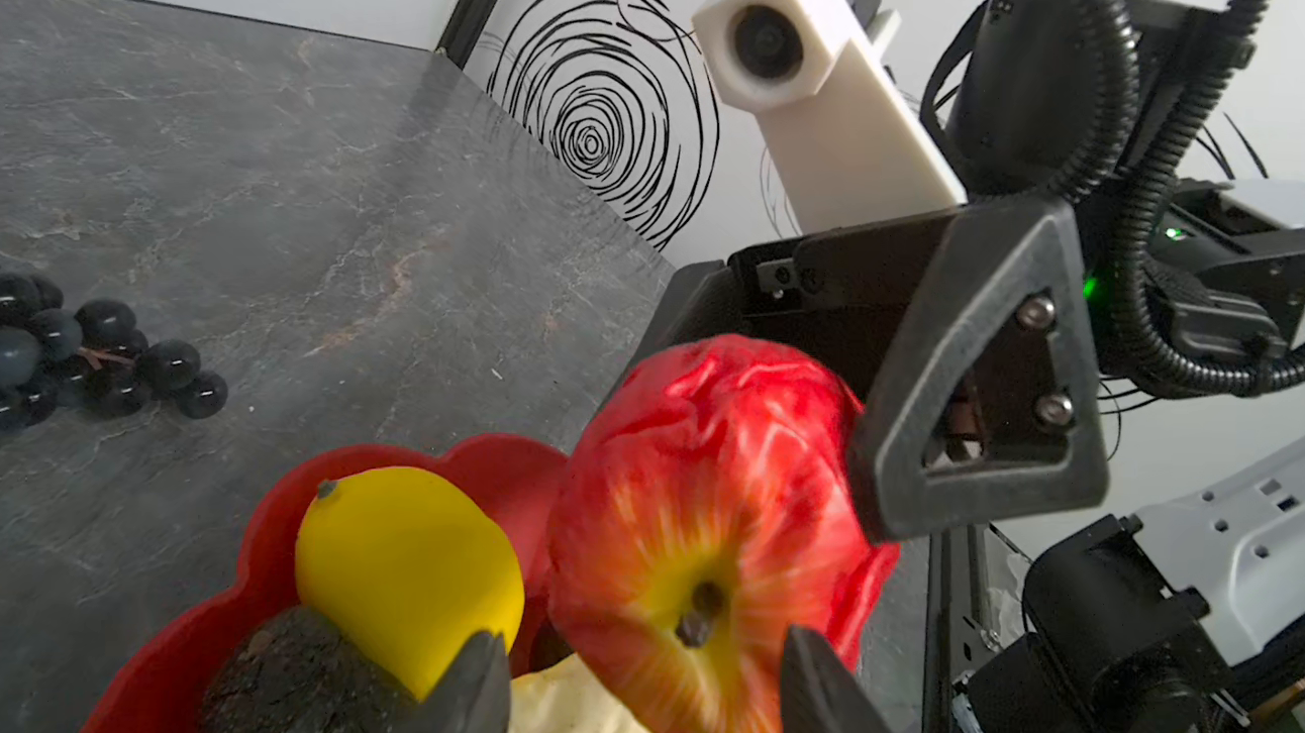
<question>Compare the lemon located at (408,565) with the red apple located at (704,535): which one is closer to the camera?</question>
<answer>red apple</answer>
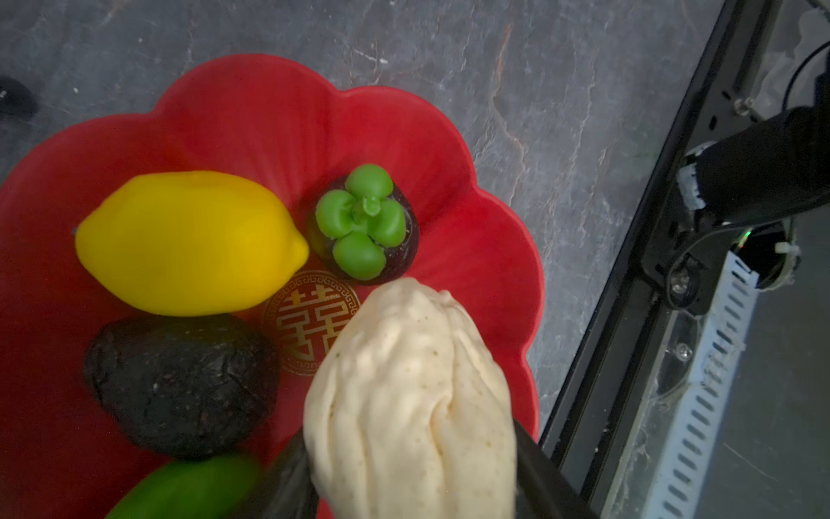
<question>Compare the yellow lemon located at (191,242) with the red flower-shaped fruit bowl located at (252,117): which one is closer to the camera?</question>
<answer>yellow lemon</answer>
